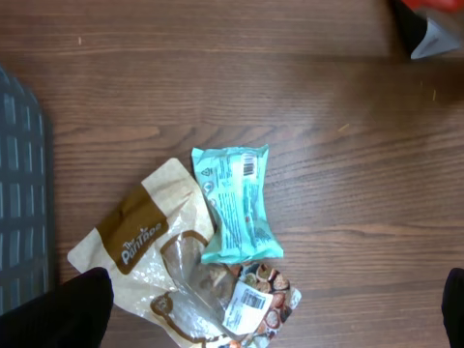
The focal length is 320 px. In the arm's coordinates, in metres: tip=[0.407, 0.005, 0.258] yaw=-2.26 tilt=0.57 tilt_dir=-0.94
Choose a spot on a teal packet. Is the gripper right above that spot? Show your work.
Teal packet: pixel (229, 168)
Going straight down, the gripper lands at: (235, 229)
Offset right in the picture ≈ -0.007 m
Offset up in the picture ≈ 0.063 m
Picture right, in the arm's axes = (cos(yaw), sin(yaw)) = (cos(-2.26), sin(-2.26)) = (-0.636, -0.772)
Picture up, in the arm's axes = (-sin(yaw), cos(yaw)) = (0.772, -0.636)
Move = offset right * picture right + offset up * picture up = -0.007 * (-0.636, -0.772) + 0.063 * (0.772, -0.636) = (0.053, -0.035) m
Goal = tip + move = (0.407, 0.005) + (0.053, -0.035) = (0.460, -0.030) m
Length of the move = sqrt(0.053^2 + (-0.035)^2) = 0.064 m
Lined up (within 0.02 m)? 0.064 >= 0.02, so no
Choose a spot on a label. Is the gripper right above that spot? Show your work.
Label: pixel (248, 305)
Going straight down, the gripper lands at: (235, 229)
Offset right in the picture ≈ 0.014 m
Offset up in the picture ≈ -0.074 m
Picture right, in the arm's axes = (cos(yaw), sin(yaw)) = (cos(-2.26), sin(-2.26)) = (-0.636, -0.772)
Picture up, in the arm's axes = (-sin(yaw), cos(yaw)) = (0.772, -0.636)
Move = offset right * picture right + offset up * picture up = 0.014 * (-0.636, -0.772) + (-0.074) * (0.772, -0.636) = (-0.066, 0.036) m
Goal = tip + move = (0.407, 0.005) + (-0.066, 0.036) = (0.341, 0.041) m
Length of the move = sqrt((-0.066)^2 + 0.036^2) = 0.075 m
Lined up (within 0.02 m)? 0.075 >= 0.02, so no
